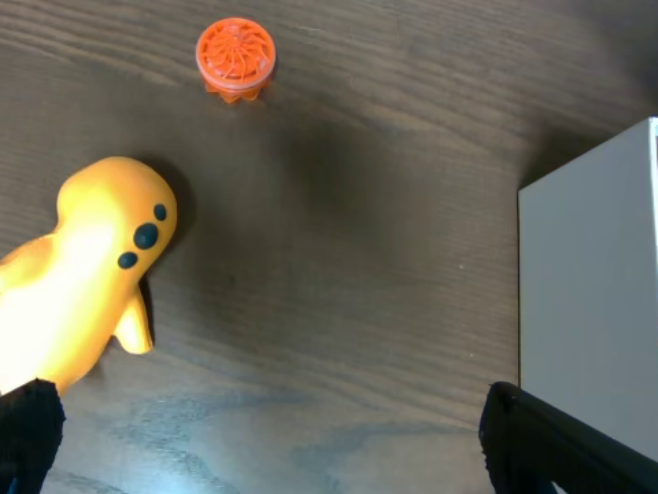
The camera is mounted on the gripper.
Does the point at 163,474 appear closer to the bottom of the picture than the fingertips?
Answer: Yes.
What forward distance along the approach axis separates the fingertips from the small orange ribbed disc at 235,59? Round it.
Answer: It's 24 centimeters.
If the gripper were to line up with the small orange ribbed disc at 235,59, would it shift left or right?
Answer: Left for the small orange ribbed disc at 235,59.
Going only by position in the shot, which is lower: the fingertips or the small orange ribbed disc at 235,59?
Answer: The fingertips are lower in the shot.
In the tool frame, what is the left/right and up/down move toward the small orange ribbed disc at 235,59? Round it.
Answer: Move the gripper 2 centimeters to the left and 6 centimeters up.
